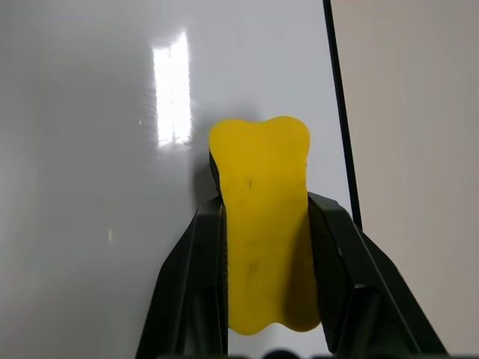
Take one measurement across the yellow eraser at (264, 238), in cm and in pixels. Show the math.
Physical span: about 6.0 cm
Opposite edges: (258, 122), (270, 324)
Apparent span = sqrt((270 - 258)^2 + (324 - 122)^2) = 202 px
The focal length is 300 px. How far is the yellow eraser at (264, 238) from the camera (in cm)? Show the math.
Depth = focal length * physical span / apparent span = 300 * 6.0 / 202 = 8.9 cm
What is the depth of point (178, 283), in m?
0.063
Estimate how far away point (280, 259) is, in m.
0.084
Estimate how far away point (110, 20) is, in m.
0.119
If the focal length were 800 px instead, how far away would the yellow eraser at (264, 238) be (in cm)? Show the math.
Depth = focal length * physical span / apparent span = 800 * 6.0 / 202 = 23.8 cm
